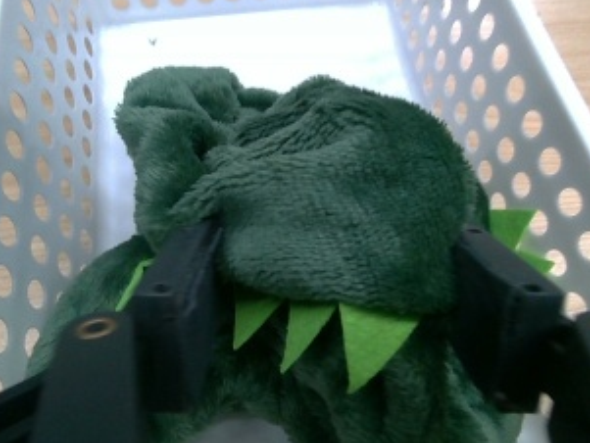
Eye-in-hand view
I want the one farther from the camera, the perforated walls near 12,187 or the spot at pixel 251,273.
The perforated walls near 12,187 is the farther one.
Please report the distance between the lens and the toy near 326,226.
Roughly 86 mm from the viewpoint.
hey which is further back, the spot at pixel 134,71 or the spot at pixel 55,216
I'd go with the spot at pixel 134,71.
Guess how far the spot at pixel 130,16 is from the lens.
Looks like 216 mm.
Is the spot at pixel 49,296 at a shallower depth than the spot at pixel 434,97?
Yes
